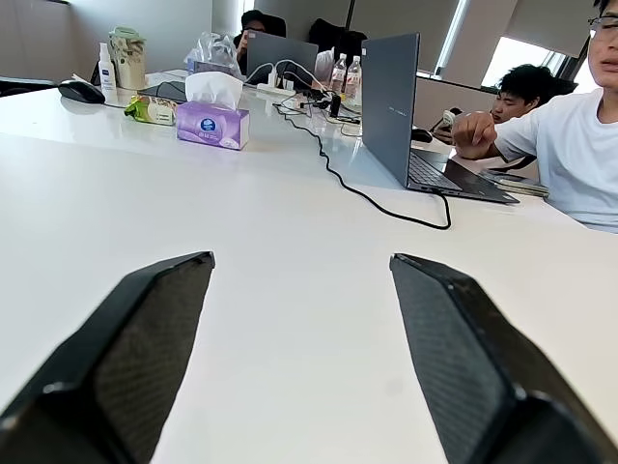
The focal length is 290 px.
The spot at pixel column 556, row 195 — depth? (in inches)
31.8
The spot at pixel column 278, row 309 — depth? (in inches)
9.3
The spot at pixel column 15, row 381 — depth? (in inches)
6.2
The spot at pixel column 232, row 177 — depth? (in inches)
17.3
